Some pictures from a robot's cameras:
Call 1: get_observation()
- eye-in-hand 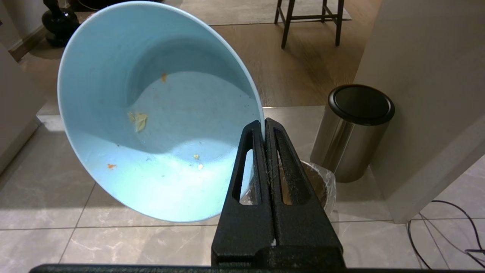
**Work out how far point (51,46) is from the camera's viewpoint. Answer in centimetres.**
187cm.

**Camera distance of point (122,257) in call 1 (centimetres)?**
78cm.

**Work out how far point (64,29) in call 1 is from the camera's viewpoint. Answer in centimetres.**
178cm.

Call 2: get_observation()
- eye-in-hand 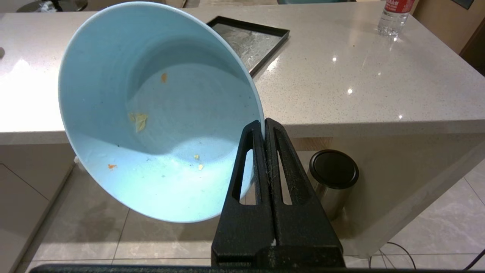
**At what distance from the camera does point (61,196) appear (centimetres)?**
132cm.

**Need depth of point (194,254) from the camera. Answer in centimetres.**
111cm.

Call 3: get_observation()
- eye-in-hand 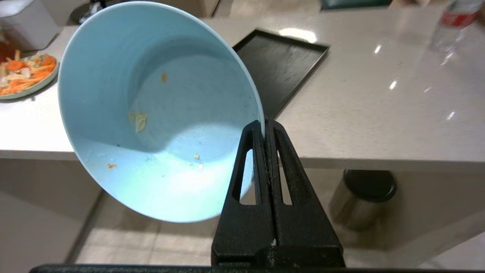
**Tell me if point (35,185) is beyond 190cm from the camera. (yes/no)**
No.

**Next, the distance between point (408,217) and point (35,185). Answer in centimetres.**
147cm.

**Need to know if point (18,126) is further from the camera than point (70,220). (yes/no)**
No.

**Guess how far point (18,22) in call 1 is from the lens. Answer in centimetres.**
170cm.

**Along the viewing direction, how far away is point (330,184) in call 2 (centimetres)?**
98cm.

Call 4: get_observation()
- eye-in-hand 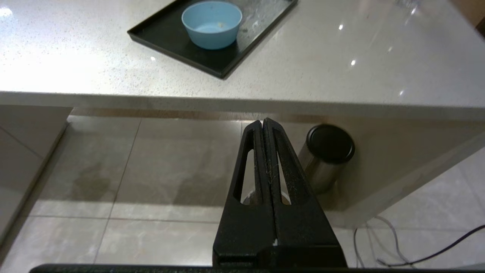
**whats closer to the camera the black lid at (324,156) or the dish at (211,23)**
The dish.

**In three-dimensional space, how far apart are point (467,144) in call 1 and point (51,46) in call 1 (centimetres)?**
250cm.

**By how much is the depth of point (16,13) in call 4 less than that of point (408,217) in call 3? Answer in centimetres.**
37cm.

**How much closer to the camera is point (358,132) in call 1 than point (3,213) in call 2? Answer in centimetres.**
21cm.

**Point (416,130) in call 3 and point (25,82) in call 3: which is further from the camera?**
Point (25,82) in call 3.

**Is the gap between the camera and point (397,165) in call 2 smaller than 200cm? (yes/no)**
Yes.

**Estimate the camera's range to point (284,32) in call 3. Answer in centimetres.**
75cm.

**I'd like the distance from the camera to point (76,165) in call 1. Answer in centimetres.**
104cm.

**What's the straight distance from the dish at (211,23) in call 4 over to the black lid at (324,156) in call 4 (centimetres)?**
69cm.

